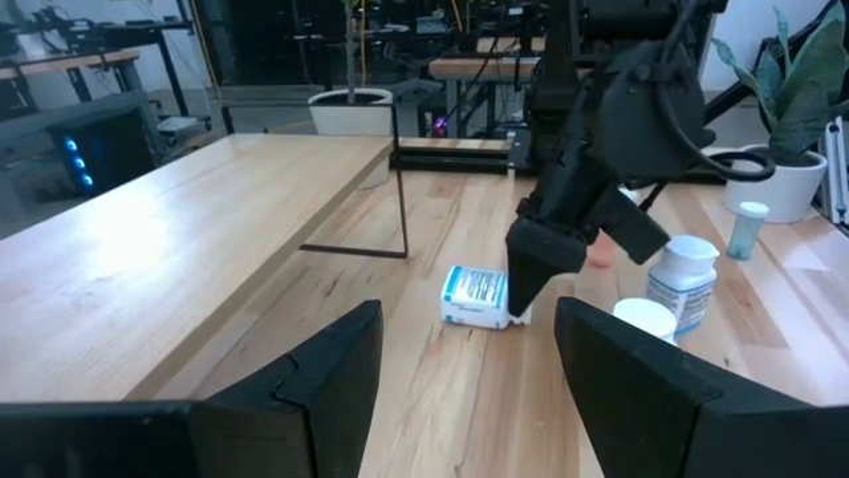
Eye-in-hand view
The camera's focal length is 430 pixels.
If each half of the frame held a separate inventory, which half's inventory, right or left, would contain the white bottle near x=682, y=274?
Right.
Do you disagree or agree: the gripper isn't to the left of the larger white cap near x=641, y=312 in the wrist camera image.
Disagree.
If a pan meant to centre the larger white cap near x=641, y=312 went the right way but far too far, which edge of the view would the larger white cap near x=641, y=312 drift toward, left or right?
Left.
